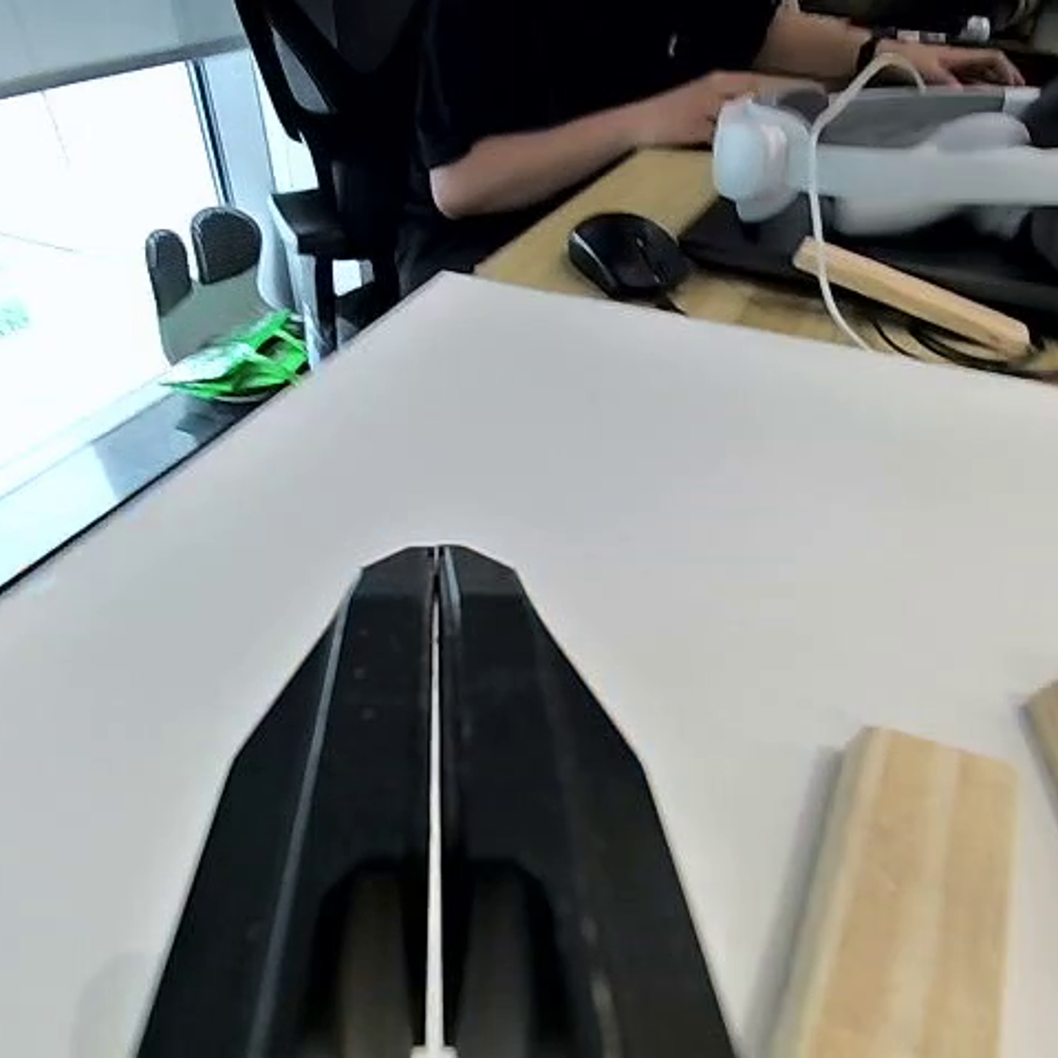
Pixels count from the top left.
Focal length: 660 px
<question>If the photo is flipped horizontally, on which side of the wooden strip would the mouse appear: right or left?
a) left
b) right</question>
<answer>b</answer>
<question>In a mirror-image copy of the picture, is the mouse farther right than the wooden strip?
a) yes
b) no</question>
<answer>a</answer>
